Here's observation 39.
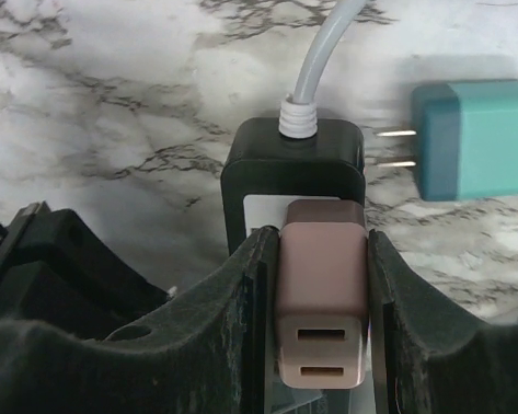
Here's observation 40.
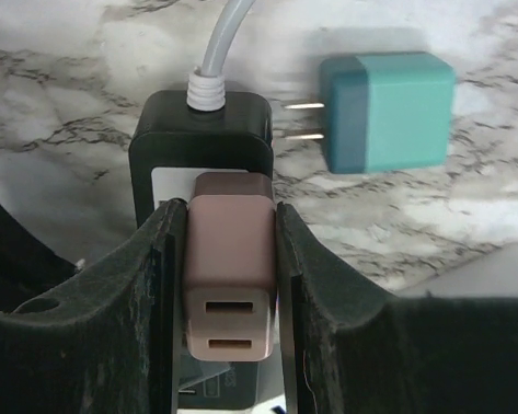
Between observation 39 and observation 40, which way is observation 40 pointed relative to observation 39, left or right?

Right.

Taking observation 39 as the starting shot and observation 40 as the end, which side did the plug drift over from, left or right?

Right.

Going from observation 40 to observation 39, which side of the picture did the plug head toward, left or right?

Right.

